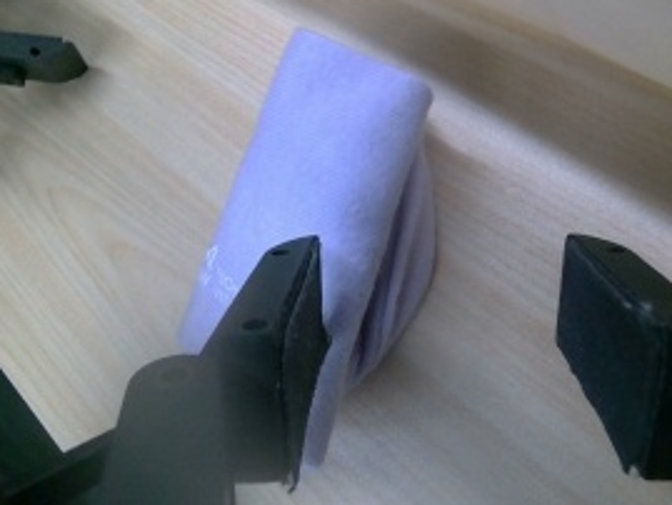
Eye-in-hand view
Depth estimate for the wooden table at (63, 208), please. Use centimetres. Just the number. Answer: 21.3
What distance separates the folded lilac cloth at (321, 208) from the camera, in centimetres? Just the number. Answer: 10.4
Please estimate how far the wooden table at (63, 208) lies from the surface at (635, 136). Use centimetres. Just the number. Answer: 19.5
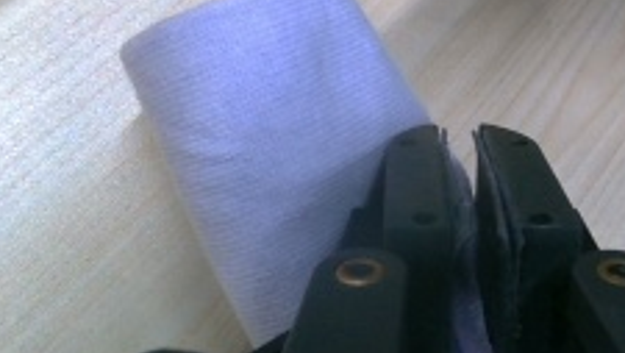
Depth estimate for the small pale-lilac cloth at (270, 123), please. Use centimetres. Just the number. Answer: 7.6
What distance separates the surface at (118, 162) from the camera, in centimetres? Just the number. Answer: 11.4
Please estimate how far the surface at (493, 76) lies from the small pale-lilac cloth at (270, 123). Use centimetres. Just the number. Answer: 8.3
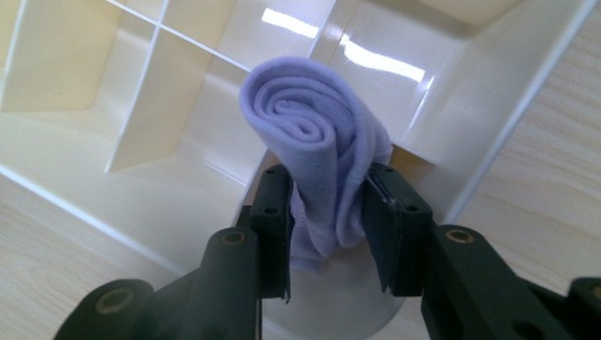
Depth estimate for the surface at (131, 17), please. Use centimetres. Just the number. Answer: 16.5
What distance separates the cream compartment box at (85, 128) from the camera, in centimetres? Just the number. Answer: 15.5
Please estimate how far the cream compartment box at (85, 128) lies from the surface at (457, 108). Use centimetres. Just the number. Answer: 17.3
